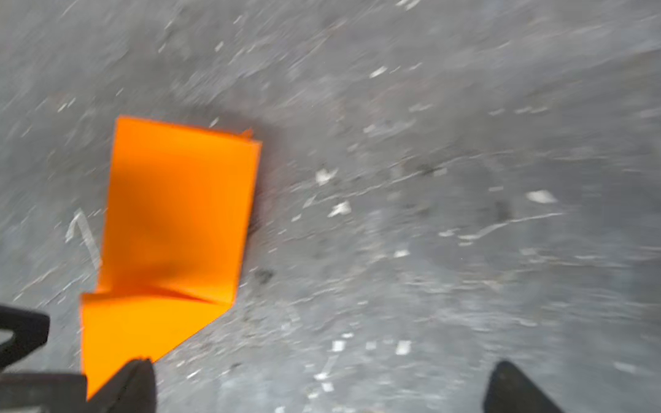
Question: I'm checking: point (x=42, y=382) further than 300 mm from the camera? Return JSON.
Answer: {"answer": false}

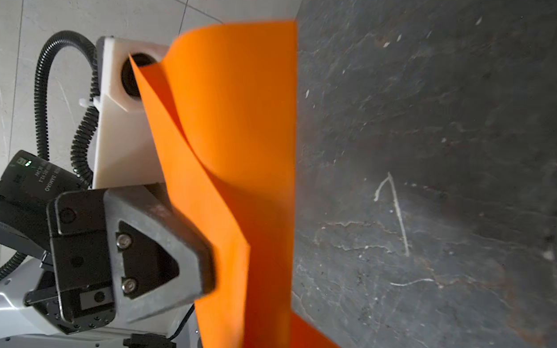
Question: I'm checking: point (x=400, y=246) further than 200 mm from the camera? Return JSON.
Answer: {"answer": true}

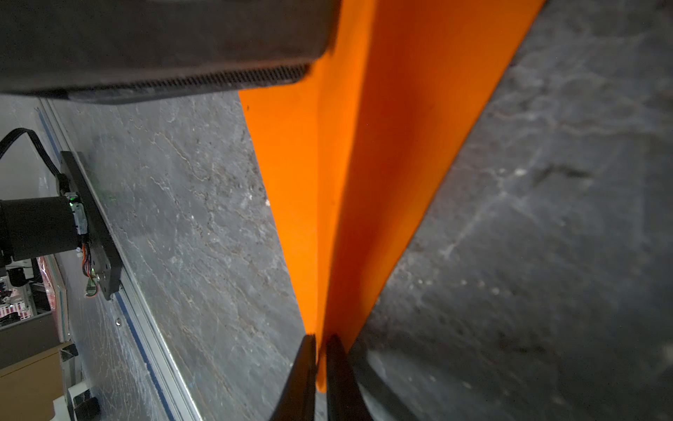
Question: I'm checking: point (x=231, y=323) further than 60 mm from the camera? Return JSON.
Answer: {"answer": true}

